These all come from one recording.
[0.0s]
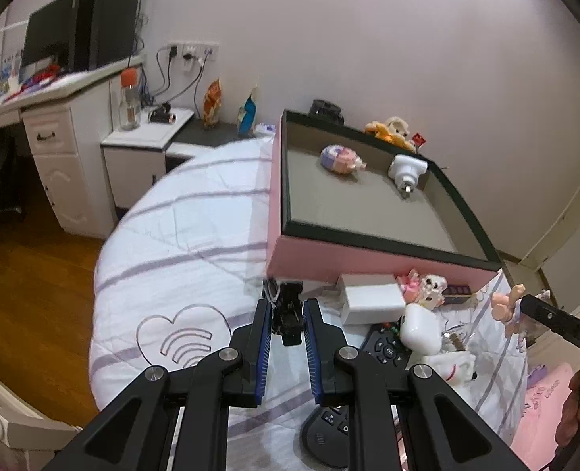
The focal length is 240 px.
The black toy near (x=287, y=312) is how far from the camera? 11.3 centimeters
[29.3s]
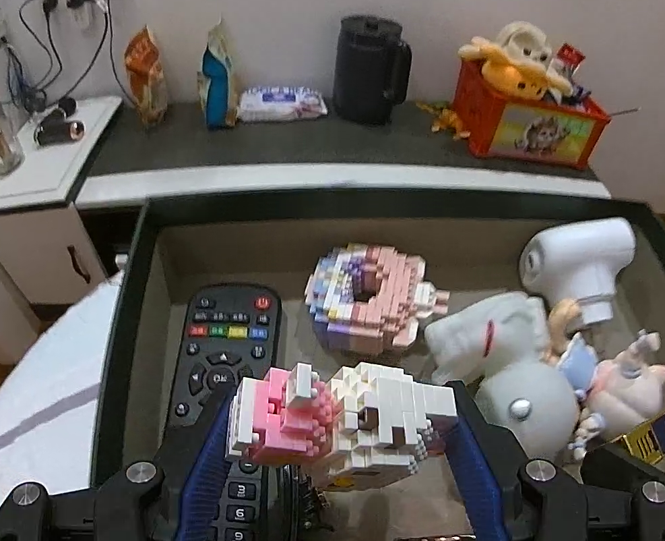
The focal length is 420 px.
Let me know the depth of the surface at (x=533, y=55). 67.0 centimeters
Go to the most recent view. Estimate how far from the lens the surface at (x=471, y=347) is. 14.2 centimeters
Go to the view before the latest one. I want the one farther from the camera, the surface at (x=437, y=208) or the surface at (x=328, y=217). the surface at (x=437, y=208)
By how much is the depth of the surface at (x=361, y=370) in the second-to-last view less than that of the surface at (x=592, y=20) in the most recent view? 71.3 centimeters
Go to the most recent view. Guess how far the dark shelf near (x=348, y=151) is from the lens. 81.9 centimeters
